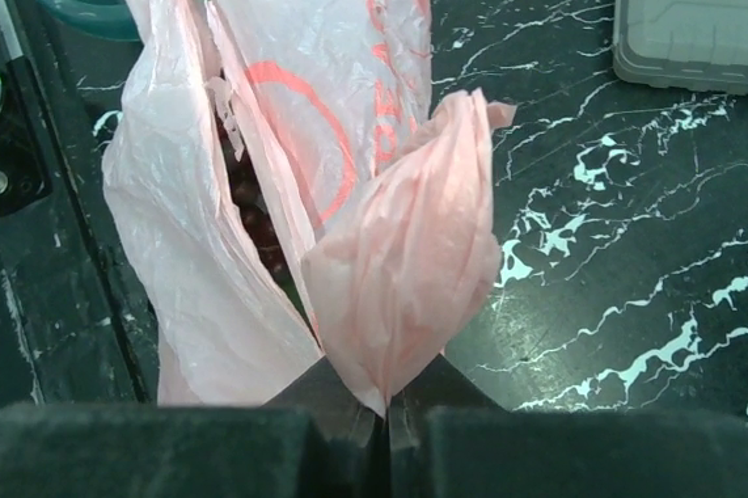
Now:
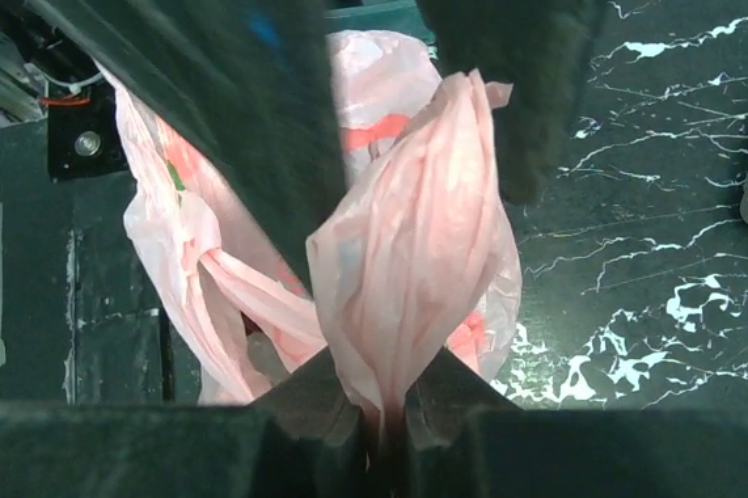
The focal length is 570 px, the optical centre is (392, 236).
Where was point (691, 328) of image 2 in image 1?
[600, 186]
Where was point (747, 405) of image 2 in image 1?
[666, 239]
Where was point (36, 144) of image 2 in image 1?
out of view
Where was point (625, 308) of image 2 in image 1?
[538, 186]
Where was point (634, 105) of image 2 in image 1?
[498, 5]
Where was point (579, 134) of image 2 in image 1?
[456, 44]
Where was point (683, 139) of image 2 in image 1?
[549, 23]
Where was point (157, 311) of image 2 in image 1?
[110, 319]
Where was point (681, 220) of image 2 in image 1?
[567, 95]
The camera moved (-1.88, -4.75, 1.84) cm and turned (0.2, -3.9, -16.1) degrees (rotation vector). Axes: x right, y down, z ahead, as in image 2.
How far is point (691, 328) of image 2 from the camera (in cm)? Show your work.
In image 1: (600, 186)
Lens distortion: small
Without the rotation = (600, 186) rotated by (-0.2, 3.9, 16.1) degrees = (650, 253)
Shift in y = 253 − 328 = -75 px
Pixels from centre = 253 − 236 = 17 px
Depth = (focal length × move down − pixels from centre × move ahead) / shift = (570 × (-4.75) − 17 × 1.84) / (-75) = (-2707.5 − 31.28) / (-75) = -2738.78 / (-75) = 36.5 cm
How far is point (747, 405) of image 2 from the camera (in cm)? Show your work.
In image 1: (666, 239)
Lens distortion: small
Without the rotation = (666, 239) rotated by (-0.2, 3.9, 16.1) degrees = (703, 325)
Shift in y = 325 − 405 = -80 px
Pixels from centre = 325 − 236 = 89 px
Depth = (focal length × move down − pixels from centre × move ahead) / shift = (570 × (-4.75) − 89 × 1.84) / (-80) = (-2707.5 − 163.76) / (-80) = -2871.26 / (-80) = 35.9 cm
